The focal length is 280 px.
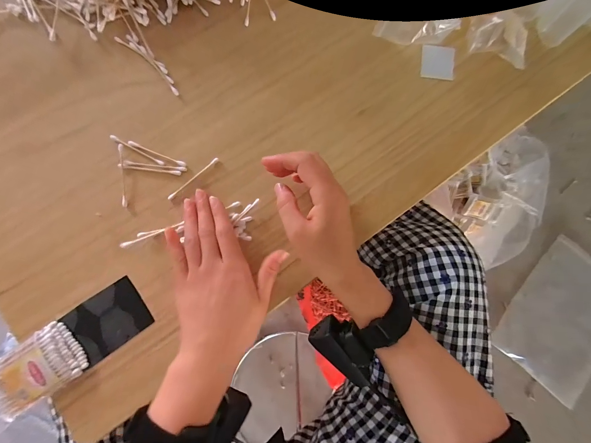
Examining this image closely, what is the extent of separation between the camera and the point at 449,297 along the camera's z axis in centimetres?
30.2

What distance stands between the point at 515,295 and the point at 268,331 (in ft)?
2.76

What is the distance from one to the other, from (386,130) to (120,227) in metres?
0.33

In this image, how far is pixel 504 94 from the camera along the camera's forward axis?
1.098 ft

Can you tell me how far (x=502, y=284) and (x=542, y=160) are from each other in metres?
0.44

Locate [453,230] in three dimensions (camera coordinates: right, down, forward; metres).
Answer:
(0.205, 0.011, 0.357)

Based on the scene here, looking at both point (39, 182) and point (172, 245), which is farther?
point (39, 182)

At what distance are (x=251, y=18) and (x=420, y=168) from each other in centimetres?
27.4

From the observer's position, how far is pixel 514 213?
0.78 m

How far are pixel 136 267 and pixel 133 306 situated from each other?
4.2 cm

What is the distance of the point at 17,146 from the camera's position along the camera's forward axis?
1.073 ft

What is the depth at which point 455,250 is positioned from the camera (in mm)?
325

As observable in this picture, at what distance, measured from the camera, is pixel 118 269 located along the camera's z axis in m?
0.30

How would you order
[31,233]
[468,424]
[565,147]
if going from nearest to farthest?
[468,424] → [31,233] → [565,147]

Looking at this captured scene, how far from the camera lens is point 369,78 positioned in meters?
0.34

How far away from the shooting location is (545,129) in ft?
3.39

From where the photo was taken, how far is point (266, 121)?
0.33 m

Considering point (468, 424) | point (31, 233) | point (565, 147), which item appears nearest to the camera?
point (468, 424)

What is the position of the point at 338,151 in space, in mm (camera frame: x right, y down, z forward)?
(50, -82, 322)

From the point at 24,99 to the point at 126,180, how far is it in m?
0.17

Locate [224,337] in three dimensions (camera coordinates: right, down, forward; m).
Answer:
(-0.063, 0.103, 0.245)

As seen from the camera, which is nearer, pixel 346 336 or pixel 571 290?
pixel 346 336

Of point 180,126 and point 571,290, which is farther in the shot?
point 571,290
